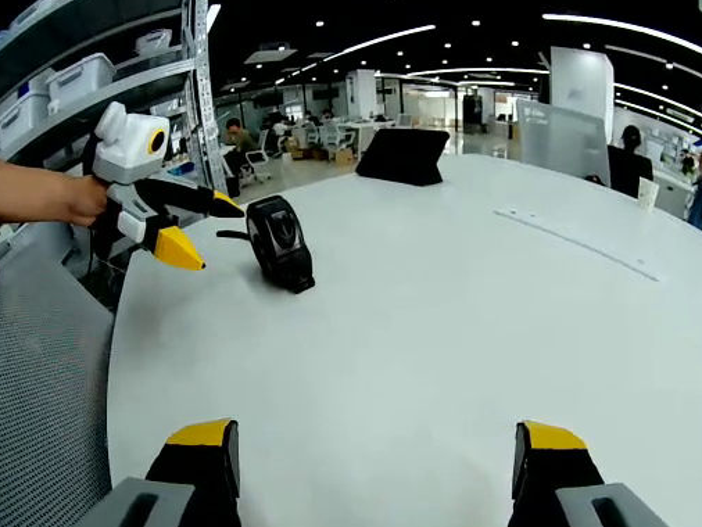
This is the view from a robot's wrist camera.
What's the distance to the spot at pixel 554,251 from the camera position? The spot at pixel 554,251 sits about 30.7 centimetres away.
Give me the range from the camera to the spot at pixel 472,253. Roughly 32.2 centimetres from the viewpoint.
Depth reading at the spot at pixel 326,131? About 501.8 centimetres.
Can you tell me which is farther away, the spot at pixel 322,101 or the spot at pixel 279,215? Farther: the spot at pixel 322,101
